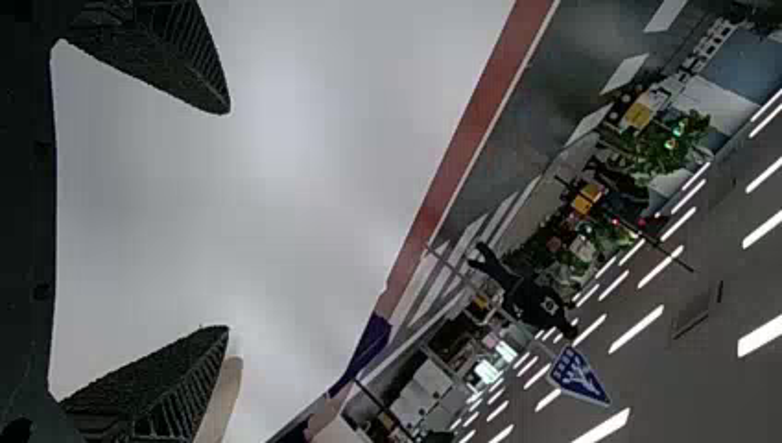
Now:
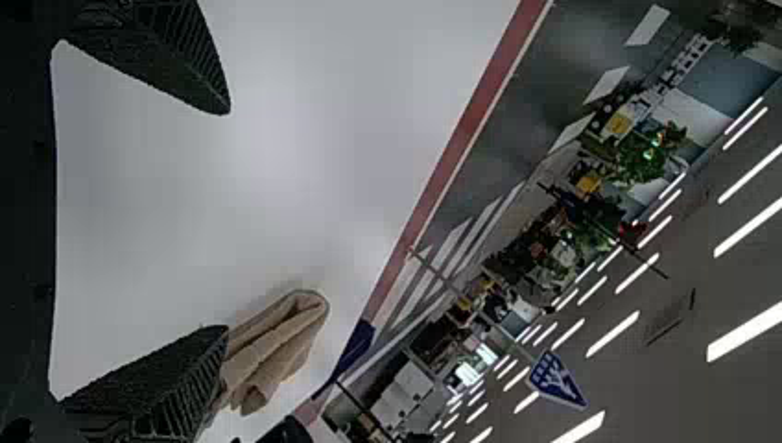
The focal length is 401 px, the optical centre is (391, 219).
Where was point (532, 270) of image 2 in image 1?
[550, 266]
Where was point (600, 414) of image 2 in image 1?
[624, 412]
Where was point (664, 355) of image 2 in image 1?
[691, 350]
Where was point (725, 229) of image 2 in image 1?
[754, 220]
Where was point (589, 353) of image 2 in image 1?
[611, 349]
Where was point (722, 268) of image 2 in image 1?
[751, 259]
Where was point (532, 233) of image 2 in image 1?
[550, 228]
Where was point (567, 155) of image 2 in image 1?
[584, 148]
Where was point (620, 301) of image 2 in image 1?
[643, 296]
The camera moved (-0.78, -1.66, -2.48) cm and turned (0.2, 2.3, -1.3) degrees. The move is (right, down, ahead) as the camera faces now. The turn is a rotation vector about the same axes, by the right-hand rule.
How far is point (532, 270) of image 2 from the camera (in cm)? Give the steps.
In image 1: (550, 266)
Lens distortion: small
With the camera's turn undone = (550, 266) rotated by (-0.2, -2.3, 1.3) degrees = (531, 270)
Parallax in x = 531 − 532 = -1 px, too small to triangulate
Depth by eye ≈ 883.6 cm
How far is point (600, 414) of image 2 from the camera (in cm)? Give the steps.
In image 1: (624, 412)
Lens distortion: small
With the camera's turn undone = (624, 412) rotated by (-0.2, -2.3, 1.3) degrees = (599, 414)
Parallax in x = 599 − 600 = -1 px, too small to triangulate
Depth by eye ≈ 471.4 cm
